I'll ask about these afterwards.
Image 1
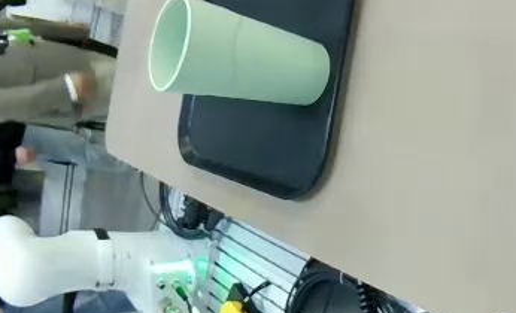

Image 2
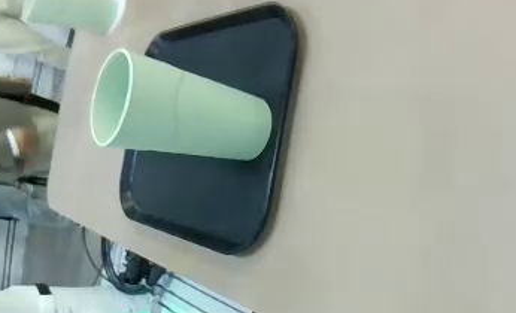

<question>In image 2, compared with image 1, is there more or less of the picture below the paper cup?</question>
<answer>Less</answer>
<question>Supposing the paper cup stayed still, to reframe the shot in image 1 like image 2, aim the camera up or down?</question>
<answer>Up</answer>
